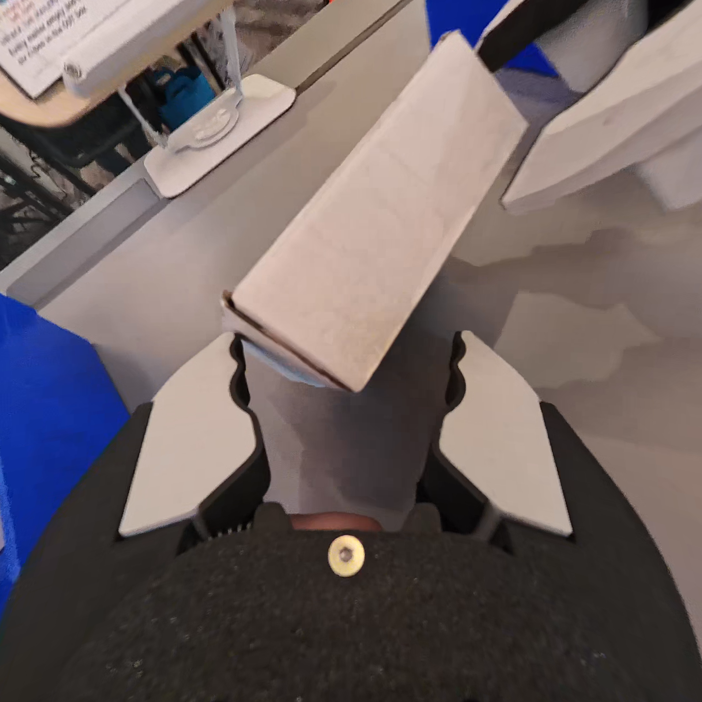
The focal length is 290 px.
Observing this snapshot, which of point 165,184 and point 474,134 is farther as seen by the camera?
point 165,184

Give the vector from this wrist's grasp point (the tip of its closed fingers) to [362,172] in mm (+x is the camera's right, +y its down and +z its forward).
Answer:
(5, -53, -39)

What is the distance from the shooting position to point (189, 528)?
5.8 cm

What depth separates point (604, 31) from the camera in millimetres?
125

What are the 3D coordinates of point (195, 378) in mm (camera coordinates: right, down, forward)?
(-50, 9, 94)

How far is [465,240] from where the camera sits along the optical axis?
0.226 meters

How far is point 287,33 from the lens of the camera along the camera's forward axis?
88.51 inches

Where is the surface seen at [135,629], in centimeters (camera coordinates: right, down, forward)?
(-3.0, 3.9, 4.1)

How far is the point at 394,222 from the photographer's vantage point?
0.108 m

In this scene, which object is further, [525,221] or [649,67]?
[525,221]

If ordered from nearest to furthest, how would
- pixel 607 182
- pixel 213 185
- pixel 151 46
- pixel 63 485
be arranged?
pixel 63 485, pixel 607 182, pixel 151 46, pixel 213 185

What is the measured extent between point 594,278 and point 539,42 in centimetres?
12.7

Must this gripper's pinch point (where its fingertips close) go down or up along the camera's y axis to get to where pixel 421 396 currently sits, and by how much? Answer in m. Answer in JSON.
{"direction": "down", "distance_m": 0.039}

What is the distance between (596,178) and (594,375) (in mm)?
118

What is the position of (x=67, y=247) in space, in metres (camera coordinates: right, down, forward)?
(-0.410, -0.149, 0.425)

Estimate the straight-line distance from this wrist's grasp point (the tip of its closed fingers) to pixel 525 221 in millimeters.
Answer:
172

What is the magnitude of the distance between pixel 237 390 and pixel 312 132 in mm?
379

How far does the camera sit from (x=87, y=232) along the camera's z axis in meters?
0.426

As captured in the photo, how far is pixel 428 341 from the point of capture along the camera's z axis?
0.663 ft

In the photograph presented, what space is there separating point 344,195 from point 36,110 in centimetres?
37.2

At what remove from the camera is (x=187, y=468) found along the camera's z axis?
0.219 feet

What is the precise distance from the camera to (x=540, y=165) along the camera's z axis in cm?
9.3

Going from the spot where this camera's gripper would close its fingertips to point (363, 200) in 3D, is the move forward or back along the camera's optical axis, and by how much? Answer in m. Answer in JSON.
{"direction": "back", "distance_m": 0.039}

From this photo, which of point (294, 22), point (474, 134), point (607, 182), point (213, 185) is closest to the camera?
point (474, 134)

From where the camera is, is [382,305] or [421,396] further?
[421,396]

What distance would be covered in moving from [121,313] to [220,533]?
34.7 centimetres

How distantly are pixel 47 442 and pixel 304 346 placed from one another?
17.3 cm
